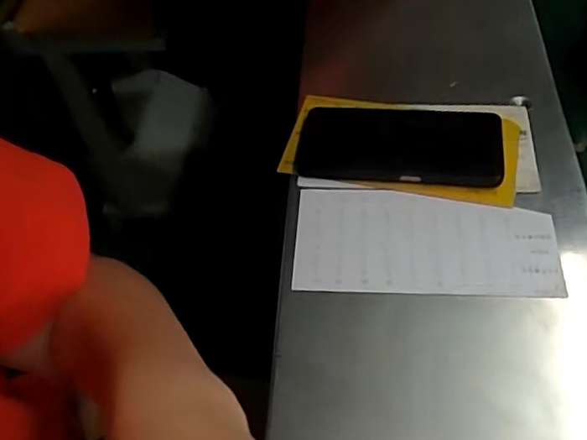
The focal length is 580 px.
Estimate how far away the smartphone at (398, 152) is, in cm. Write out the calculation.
Edges: (298, 145), (503, 152)
Physical size across the line of sight ≈ 18.0 cm
Apparent size = √((503 − 298)² + (152 − 145)²) = 205 px
Distance = focal length × physical size ÷ apparent size = 580 × 18.0 ÷ 205 = 50.9 cm
